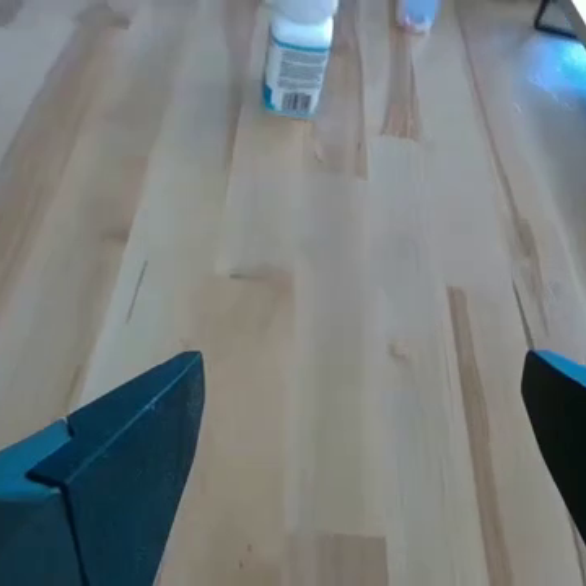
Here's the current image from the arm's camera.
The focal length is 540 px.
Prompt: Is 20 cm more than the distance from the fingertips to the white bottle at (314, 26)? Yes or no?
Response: No

